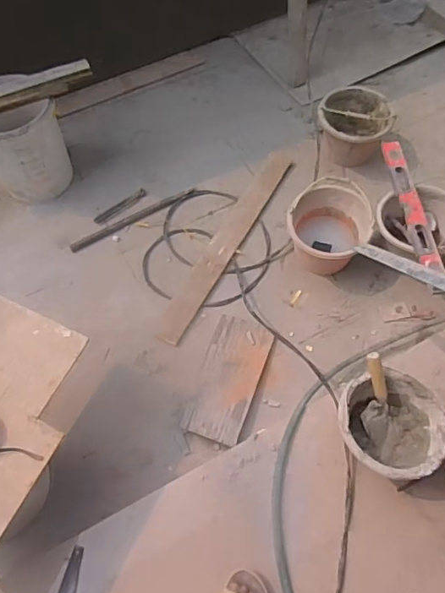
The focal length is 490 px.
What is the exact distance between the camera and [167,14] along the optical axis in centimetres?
226.9

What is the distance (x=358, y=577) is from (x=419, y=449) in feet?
1.076

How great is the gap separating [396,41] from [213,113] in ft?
2.682

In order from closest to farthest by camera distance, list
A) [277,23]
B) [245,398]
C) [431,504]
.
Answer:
1. [431,504]
2. [245,398]
3. [277,23]

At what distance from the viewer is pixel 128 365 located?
151.4 centimetres

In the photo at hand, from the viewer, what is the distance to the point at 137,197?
1.783m

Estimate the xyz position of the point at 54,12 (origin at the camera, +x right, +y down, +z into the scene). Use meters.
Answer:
(-0.720, -1.220, 2.024)

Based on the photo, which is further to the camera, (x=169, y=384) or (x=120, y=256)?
(x=120, y=256)

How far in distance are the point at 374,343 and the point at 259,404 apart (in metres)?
0.407

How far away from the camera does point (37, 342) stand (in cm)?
113.4

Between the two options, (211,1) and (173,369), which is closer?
(173,369)

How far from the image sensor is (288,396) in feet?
4.799

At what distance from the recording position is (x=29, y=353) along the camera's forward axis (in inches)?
44.07

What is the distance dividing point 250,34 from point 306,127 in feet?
2.146

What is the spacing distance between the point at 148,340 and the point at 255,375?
355 mm

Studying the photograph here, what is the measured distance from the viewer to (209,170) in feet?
6.069

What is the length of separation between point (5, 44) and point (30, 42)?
0.115 metres

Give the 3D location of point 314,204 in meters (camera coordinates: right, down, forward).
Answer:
(0.302, -0.307, 1.621)

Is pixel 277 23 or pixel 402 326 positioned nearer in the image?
pixel 402 326

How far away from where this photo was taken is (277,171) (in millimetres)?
1840

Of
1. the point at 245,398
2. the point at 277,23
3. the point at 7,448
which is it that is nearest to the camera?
the point at 7,448

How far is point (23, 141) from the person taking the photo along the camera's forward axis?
5.108ft

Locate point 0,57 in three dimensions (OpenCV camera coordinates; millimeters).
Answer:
(-913, -986, 1942)
